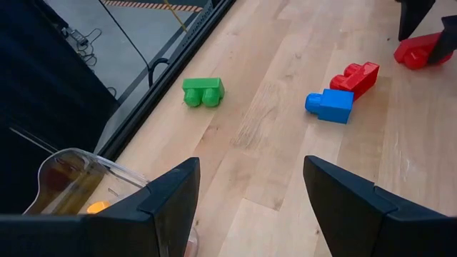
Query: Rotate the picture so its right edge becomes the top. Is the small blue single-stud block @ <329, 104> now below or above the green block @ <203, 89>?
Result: above
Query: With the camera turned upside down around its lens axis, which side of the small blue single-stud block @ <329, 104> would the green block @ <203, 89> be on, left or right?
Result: right
